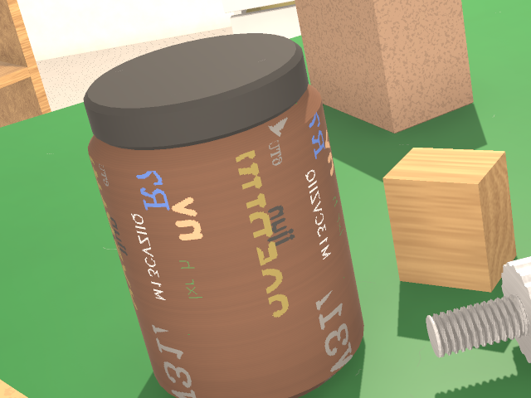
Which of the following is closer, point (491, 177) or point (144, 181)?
point (144, 181)

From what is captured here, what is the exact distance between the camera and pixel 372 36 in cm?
56.0

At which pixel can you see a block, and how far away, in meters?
(451, 217), 0.396 meters

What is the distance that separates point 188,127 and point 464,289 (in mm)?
155

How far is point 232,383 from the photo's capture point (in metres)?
0.352

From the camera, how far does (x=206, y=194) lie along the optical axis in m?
0.320

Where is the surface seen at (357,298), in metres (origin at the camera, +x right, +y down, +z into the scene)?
(0.035, 0.038, 0.378)

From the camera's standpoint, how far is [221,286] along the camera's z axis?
33.4 centimetres

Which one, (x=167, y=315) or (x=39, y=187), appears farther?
(x=39, y=187)

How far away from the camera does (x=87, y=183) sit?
0.606 metres

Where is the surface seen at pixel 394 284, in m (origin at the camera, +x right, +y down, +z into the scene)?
(0.056, 0.037, 0.424)

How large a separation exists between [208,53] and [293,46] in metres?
0.033

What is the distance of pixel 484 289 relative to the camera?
0.404 m

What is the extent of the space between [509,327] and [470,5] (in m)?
0.501

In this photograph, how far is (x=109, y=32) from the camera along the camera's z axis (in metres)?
3.817

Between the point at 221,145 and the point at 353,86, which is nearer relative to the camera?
the point at 221,145

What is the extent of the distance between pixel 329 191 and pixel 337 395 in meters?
0.076

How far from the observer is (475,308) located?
1.143ft
